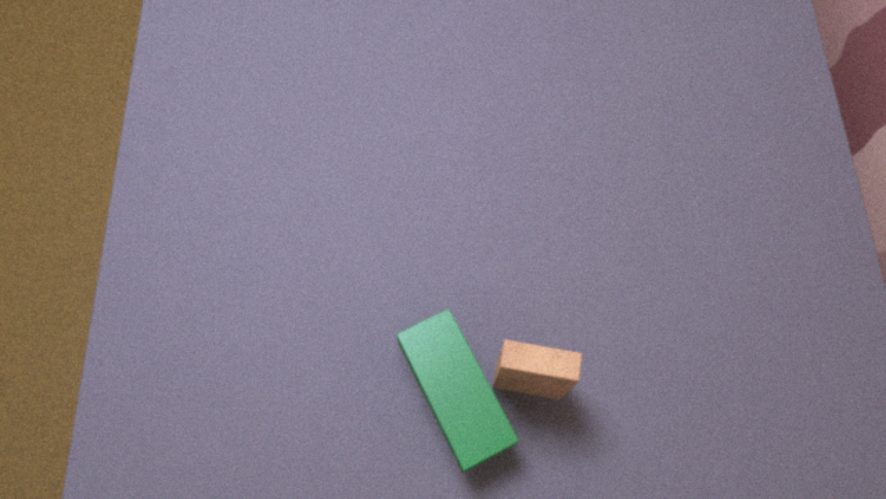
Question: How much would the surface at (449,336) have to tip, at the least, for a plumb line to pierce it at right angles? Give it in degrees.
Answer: 0 degrees

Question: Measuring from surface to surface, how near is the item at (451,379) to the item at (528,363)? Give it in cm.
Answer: 0.8cm

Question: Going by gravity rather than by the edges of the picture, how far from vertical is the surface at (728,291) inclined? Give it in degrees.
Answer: 90 degrees

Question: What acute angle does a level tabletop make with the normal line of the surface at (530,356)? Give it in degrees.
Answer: 90 degrees

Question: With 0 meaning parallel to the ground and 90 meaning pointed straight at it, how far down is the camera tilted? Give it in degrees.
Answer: 69 degrees

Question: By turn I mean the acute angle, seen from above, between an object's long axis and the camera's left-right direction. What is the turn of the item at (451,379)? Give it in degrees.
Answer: 63 degrees

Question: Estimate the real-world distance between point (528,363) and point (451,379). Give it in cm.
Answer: 8.9cm

